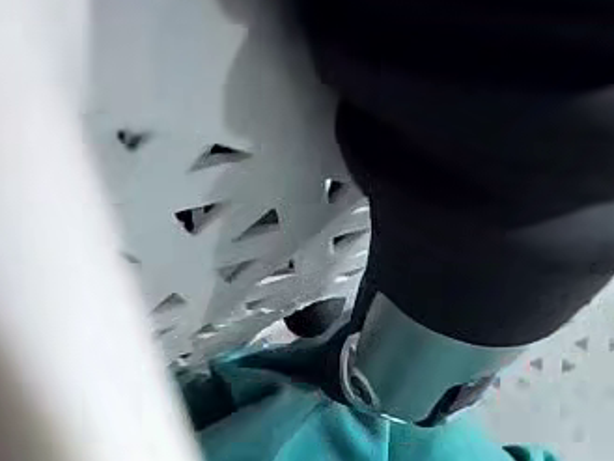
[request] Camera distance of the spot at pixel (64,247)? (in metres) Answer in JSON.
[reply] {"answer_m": 0.054}
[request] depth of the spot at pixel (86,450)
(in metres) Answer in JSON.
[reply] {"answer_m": 0.053}
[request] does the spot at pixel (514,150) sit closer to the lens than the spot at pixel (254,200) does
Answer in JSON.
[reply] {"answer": true}
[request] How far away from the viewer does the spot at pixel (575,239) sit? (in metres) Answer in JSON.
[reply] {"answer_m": 0.062}
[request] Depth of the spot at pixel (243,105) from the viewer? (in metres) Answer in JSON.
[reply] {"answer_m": 0.075}
